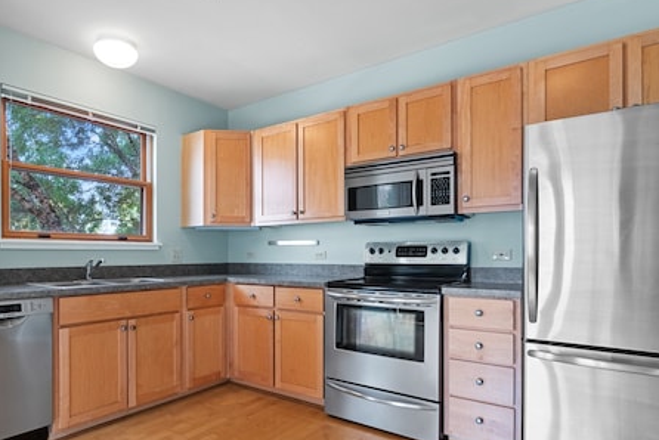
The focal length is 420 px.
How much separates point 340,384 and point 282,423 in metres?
0.48

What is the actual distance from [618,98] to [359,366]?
2.12 m

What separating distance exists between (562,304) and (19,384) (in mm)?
2883

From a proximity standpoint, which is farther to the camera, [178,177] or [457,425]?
[178,177]

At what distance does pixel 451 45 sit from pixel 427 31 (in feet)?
0.93

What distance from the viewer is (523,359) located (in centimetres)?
220

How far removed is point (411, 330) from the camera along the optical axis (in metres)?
2.68

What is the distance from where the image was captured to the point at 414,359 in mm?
2645

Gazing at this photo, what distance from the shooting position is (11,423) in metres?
2.08

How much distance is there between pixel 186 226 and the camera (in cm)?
388

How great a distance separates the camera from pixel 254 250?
13.9ft

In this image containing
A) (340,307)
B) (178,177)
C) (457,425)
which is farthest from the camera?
(178,177)

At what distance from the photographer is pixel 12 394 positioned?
82.5 inches

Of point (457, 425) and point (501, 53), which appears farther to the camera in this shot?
point (501, 53)

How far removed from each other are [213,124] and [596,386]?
3852 mm

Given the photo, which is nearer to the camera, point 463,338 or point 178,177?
point 463,338

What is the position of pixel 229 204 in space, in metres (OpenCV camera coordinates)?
(-0.94, -0.14, 3.81)

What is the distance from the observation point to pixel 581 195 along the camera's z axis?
2057 millimetres

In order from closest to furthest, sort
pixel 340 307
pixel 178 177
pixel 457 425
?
pixel 457 425, pixel 340 307, pixel 178 177

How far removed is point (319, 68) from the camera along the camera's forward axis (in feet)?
12.0

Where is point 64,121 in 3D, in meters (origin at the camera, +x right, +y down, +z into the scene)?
(-2.08, -0.77, 3.11)

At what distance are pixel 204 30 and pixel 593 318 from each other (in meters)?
2.84

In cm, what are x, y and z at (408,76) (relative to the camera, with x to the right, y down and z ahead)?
(60, -113, 350)
